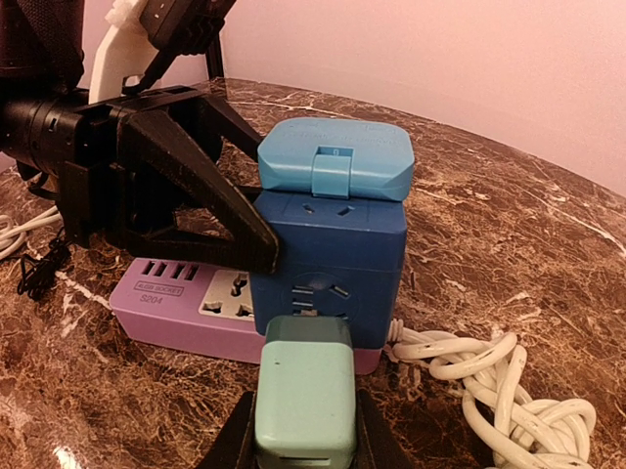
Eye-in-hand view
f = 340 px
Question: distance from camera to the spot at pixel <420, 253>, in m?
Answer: I'd say 0.241 metres.

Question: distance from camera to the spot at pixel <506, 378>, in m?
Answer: I'd say 0.127 metres.

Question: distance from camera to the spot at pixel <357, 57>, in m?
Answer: I'd say 0.517 metres.

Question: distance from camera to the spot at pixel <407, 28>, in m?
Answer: I'd say 0.433 metres.

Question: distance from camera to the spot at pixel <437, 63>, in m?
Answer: I'd say 0.434 metres.

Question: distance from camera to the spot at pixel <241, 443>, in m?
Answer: I'd say 0.065 metres.

